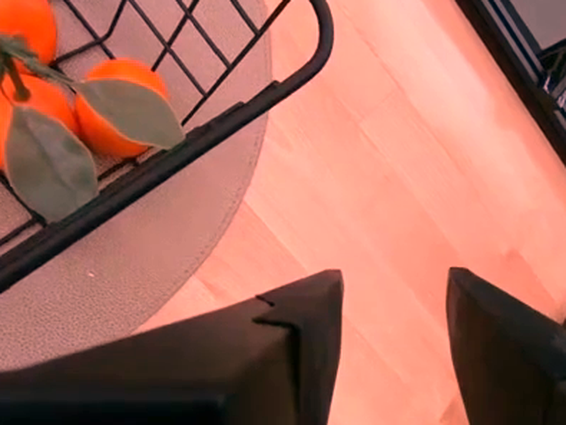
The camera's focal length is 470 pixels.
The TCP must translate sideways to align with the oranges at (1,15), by 0.163m left.
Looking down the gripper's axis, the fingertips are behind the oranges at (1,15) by 0.124m.
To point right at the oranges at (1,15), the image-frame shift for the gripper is up.
